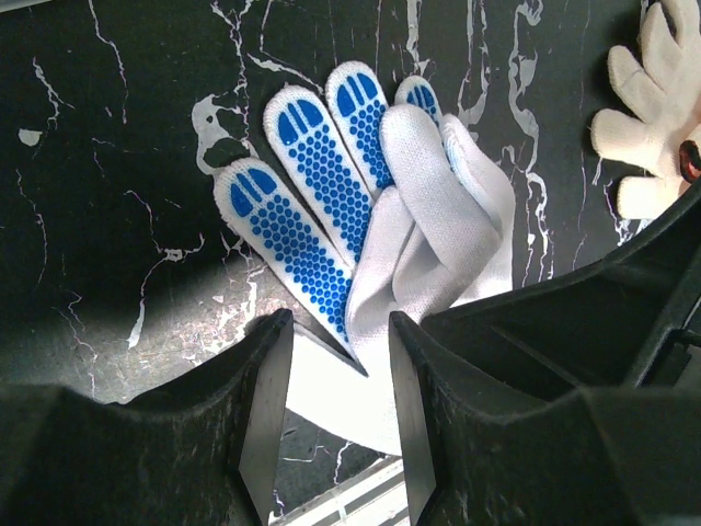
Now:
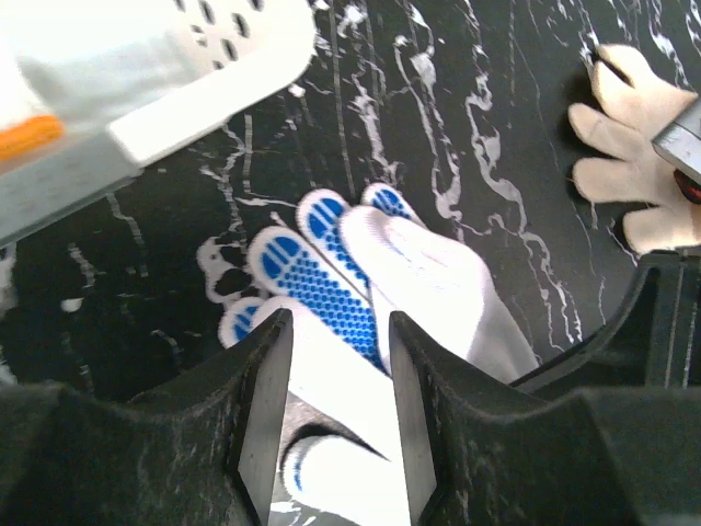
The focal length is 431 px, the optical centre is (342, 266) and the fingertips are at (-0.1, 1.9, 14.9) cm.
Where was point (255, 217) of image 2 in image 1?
[264, 83]
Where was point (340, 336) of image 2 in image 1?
[338, 229]
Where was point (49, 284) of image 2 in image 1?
[2, 104]
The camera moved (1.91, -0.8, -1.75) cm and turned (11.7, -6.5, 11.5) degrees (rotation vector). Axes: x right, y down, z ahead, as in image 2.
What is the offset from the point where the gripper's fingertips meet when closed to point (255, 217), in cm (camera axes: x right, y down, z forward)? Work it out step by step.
Match in image 1: (264, 83)
Lens distortion: small
Without the rotation = (264, 83) rotated by (-11.7, 6.5, -11.5) degrees = (293, 194)
Parallax in x = 293 - 255 = 38 px
Pixels from centre = 293 - 342 = -49 px
Depth = (focal length * move right - pixels from centre * move ahead) / parallax = (431 * 1.91 - (-49) * (-1.75)) / 38 = (823.21 - 85.75) / 38 = 737.46 / 38 = 19.4 cm
Right of the camera = (x - centre x) * depth / focal length = (255 - 342) * 19.4 / 431 = -3.9 cm
Down from the camera = (y - centre y) * depth / focal length = (217 - 266) * 19.4 / 431 = -2.2 cm
Offset = (right, down, depth) - fingertips = (-3.9, -2.2, 19.4) - (-0.1, 1.9, 14.9) = (-3.8, -4.1, 4.5) cm
Would the fingertips close on that exact spot? no
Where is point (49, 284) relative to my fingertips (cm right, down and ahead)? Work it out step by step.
Match in image 1: (2, 104)
Lens distortion: small
Without the rotation = (2, 104) rotated by (-11.7, 6.5, -11.5) degrees = (71, 264)
Parallax in x = 71 - 49 = 22 px
Pixels from centre = 71 - 342 = -271 px
Depth = (focal length * move right - pixels from centre * move ahead) / parallax = (431 * 1.91 - (-271) * (-1.75)) / 22 = (823.21 - 474.25) / 22 = 348.96 / 22 = 15.9 cm
Right of the camera = (x - centre x) * depth / focal length = (49 - 342) * 15.9 / 431 = -10.8 cm
Down from the camera = (y - centre y) * depth / focal length = (284 - 266) * 15.9 / 431 = 0.7 cm
Offset = (right, down, depth) - fingertips = (-10.8, 0.7, 15.9) - (-0.1, 1.9, 14.9) = (-10.7, -1.2, 1.0) cm
Would the fingertips close on that exact spot? no
